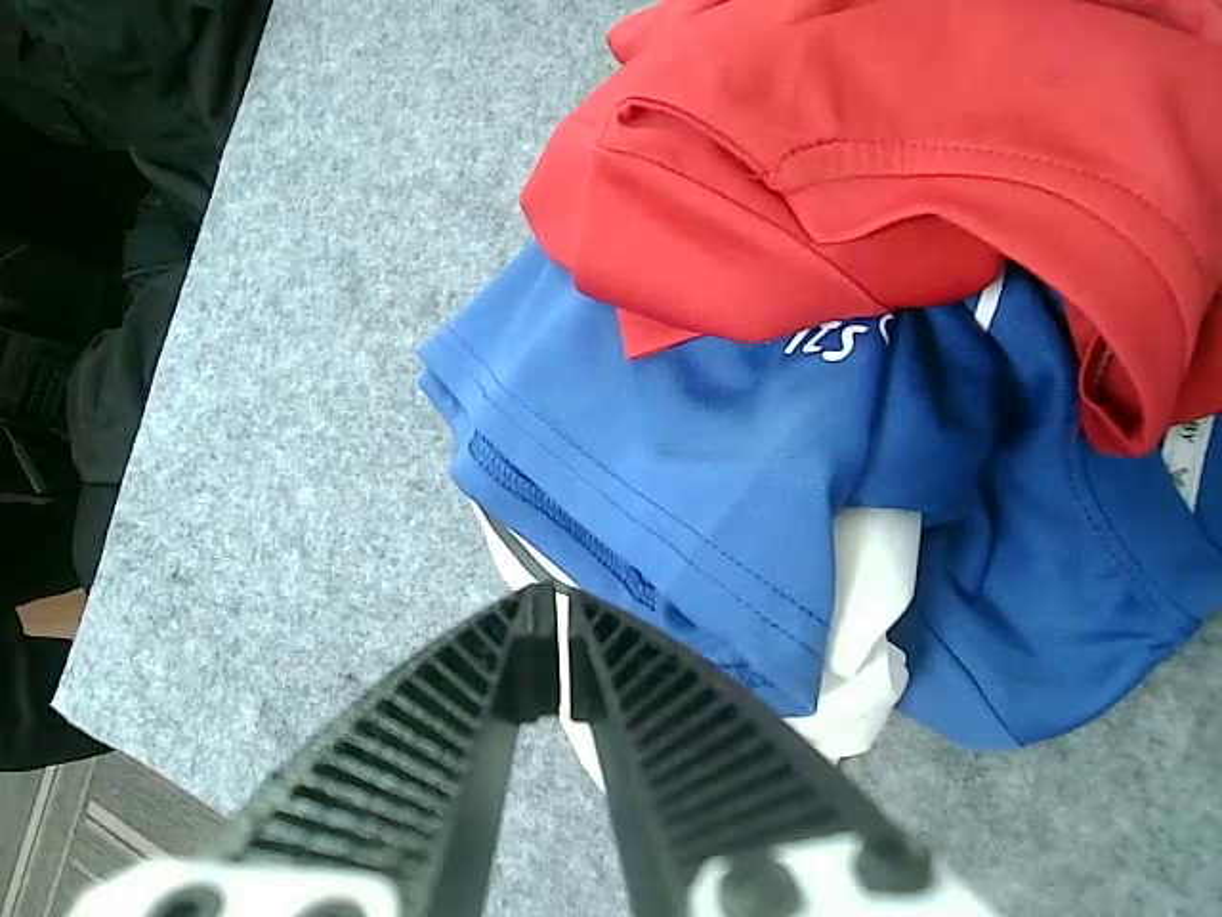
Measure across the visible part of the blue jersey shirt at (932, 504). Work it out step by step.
Real span: about 21.8 cm
Edge pixels: (456, 482), (1202, 517)
Span in the image = sqrt((1202 - 456)^2 + (517 - 482)^2) = 747 px
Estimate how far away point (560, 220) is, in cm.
25.7
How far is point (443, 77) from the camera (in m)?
0.37
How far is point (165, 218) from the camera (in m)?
0.80
